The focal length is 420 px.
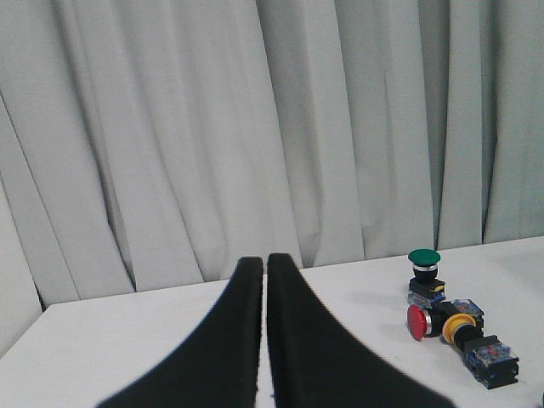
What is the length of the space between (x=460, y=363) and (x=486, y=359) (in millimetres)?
44

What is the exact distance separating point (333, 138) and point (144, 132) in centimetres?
28.5

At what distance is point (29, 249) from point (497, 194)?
0.750m

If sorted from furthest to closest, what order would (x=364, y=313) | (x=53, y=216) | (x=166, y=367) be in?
(x=53, y=216) → (x=364, y=313) → (x=166, y=367)

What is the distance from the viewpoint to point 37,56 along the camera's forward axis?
23.82 inches

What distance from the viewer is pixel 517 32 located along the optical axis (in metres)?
0.586

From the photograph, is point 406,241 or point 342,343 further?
point 406,241

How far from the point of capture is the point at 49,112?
621 mm

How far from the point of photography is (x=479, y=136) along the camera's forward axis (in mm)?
623

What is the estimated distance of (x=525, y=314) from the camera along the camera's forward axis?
1.701 feet

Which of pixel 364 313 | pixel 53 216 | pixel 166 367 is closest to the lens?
pixel 166 367

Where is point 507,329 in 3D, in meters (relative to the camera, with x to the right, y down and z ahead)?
(0.280, 0.172, 0.500)

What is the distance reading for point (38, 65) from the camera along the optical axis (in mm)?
608

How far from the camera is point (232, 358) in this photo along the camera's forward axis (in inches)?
2.77

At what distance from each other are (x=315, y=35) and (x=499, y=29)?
0.269 metres

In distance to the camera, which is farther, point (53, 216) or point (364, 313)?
point (53, 216)

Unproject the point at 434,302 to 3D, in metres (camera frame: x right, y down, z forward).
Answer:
(0.211, 0.152, 0.545)

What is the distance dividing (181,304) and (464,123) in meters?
0.523

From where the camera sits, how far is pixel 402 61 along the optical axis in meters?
0.590

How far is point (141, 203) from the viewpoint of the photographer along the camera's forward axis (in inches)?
25.63

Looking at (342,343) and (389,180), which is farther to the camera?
(389,180)

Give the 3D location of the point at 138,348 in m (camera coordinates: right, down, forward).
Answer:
(-0.190, 0.232, 0.595)

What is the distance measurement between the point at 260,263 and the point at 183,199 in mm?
563
